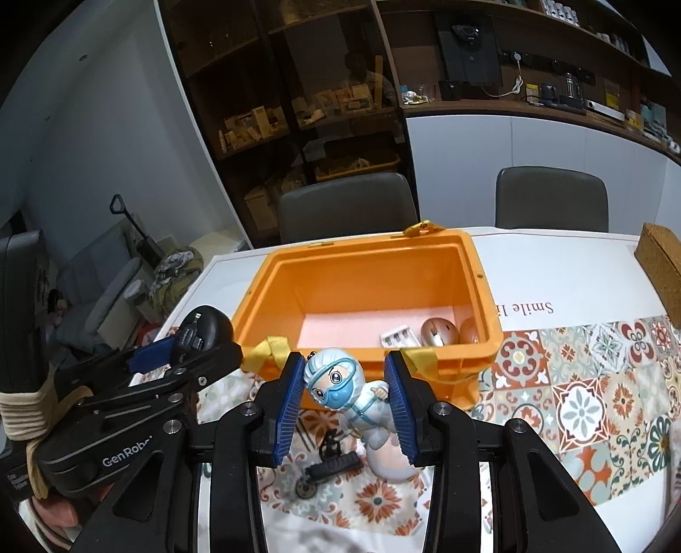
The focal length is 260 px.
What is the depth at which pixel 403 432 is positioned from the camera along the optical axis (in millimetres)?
83

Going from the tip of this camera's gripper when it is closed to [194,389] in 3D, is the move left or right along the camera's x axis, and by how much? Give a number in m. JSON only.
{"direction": "left", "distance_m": 0.078}

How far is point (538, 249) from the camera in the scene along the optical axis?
0.456m

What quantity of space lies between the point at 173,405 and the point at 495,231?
0.645 metres

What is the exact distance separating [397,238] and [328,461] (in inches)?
11.64

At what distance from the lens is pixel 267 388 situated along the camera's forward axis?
3.64 inches

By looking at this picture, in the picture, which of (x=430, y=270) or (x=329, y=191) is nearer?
(x=430, y=270)

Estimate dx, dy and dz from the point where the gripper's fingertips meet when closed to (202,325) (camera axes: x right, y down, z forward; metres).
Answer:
(-0.092, -0.016, 0.021)

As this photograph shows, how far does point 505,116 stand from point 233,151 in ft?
3.659

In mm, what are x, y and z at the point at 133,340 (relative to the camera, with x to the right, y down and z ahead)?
(-1597, 355, 1490)

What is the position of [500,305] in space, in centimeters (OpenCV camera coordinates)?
(26.5, 2.0, 39.0)

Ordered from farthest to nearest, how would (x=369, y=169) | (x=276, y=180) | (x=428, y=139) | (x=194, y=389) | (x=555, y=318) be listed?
(x=276, y=180), (x=369, y=169), (x=428, y=139), (x=555, y=318), (x=194, y=389)

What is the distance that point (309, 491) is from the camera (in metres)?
0.259

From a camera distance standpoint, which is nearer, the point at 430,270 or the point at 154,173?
the point at 430,270

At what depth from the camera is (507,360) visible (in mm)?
319

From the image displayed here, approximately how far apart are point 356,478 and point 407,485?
6.4cm

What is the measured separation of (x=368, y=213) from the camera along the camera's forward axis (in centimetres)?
66.7

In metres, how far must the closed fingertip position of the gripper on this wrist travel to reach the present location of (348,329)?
0.298

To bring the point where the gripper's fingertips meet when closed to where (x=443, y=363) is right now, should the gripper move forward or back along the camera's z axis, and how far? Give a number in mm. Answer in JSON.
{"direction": "forward", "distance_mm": 83}

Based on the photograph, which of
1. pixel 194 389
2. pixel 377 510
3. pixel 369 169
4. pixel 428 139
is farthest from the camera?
pixel 369 169

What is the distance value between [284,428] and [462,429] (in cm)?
5.7

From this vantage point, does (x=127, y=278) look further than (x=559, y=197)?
Yes

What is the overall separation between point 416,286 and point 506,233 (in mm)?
326

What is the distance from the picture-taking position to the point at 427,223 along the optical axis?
12.35 inches

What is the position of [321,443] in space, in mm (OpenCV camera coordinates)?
(-28, 187, 286)

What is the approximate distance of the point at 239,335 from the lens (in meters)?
0.298

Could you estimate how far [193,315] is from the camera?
0.522ft
